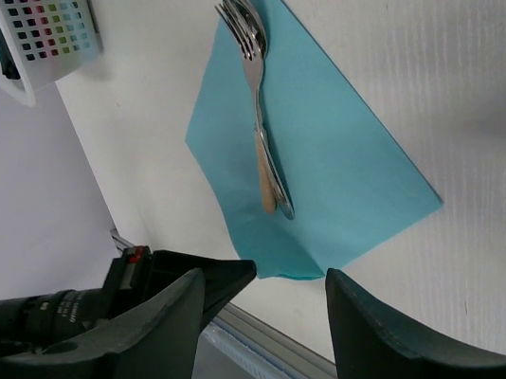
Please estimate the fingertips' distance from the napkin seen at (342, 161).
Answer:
12.6 centimetres
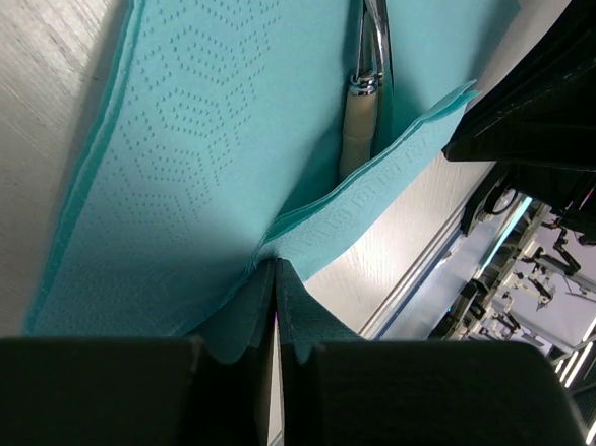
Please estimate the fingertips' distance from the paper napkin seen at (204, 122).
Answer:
7.5 centimetres
